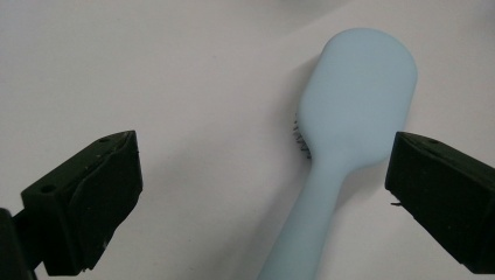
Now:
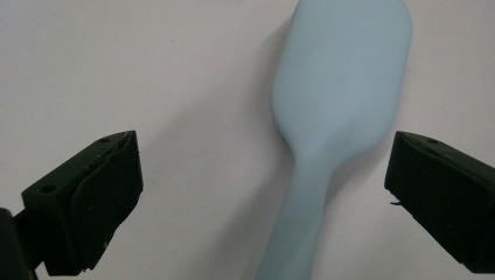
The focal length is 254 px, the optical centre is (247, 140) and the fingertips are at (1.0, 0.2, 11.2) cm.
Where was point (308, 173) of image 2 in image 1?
[325, 173]
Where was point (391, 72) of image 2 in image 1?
[400, 99]
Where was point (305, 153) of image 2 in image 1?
[323, 156]
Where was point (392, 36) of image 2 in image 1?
[402, 73]
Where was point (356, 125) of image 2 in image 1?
[369, 138]
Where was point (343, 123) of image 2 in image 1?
[358, 134]
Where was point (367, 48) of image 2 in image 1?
[381, 79]
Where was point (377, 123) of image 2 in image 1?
[386, 138]
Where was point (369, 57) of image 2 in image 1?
[383, 86]
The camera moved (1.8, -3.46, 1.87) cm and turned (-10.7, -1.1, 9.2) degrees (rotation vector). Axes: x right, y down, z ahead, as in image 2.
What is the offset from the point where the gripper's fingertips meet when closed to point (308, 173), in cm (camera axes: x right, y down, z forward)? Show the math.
Match in image 1: (325, 173)
Lens distortion: small
Corrected for the turn = (325, 173) rotated by (10.7, 1.1, -9.2) degrees = (331, 112)
Parallax in y = 112 - 173 = -61 px
Pixels from centre = 112 - 140 = -28 px
Depth = (focal length * move down - pixels from centre * move ahead) / parallax = (254 * (-3.46) - (-28) * 1.87) / (-61) = (-878.84 - (-52.36)) / (-61) = -826.48 / (-61) = 13.5 cm
Right of the camera = (x - centre x) * depth / focal length = (308 - 247) * 13.5 / 254 = 3.2 cm
Down from the camera = (y - centre y) * depth / focal length = (173 - 140) * 13.5 / 254 = 1.8 cm
Offset = (right, down, depth) - fingertips = (3.2, 1.8, 13.5) - (1.0, 0.2, 11.2) = (2.2, 1.6, 2.3) cm
Between the fingers? no
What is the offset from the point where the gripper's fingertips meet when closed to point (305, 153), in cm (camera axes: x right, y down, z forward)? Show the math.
Match in image 1: (323, 156)
Lens distortion: small
Corrected for the turn = (323, 156) rotated by (10.7, 1.1, -9.2) degrees = (327, 96)
Parallax in y = 96 - 153 = -57 px
Pixels from centre = 96 - 140 = -44 px
Depth = (focal length * move down - pixels from centre * move ahead) / parallax = (254 * (-3.46) - (-44) * 1.87) / (-57) = (-878.84 - (-82.28)) / (-57) = -796.56 / (-57) = 14.0 cm
Right of the camera = (x - centre x) * depth / focal length = (305 - 247) * 14.0 / 254 = 3.2 cm
Down from the camera = (y - centre y) * depth / focal length = (153 - 140) * 14.0 / 254 = 0.7 cm
Offset = (right, down, depth) - fingertips = (3.2, 0.7, 14.0) - (1.0, 0.2, 11.2) = (2.2, 0.5, 2.8) cm
Between the fingers? no
